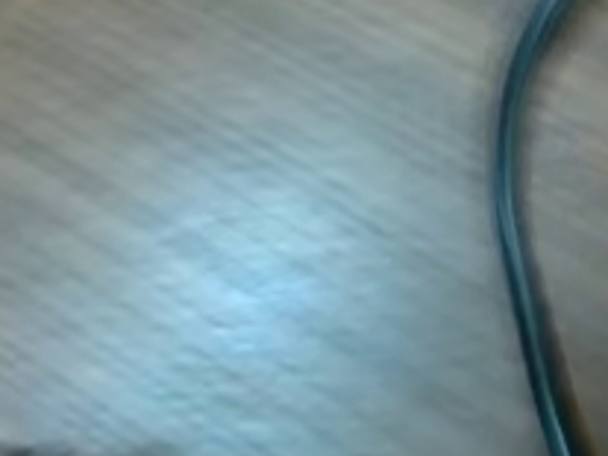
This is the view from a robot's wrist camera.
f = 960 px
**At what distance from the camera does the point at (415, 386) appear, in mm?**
116mm

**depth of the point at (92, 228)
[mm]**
129mm

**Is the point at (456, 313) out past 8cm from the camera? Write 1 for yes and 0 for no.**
1

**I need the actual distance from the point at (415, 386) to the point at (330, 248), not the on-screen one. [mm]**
20mm

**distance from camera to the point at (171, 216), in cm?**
12.7cm

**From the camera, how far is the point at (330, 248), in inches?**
4.8in

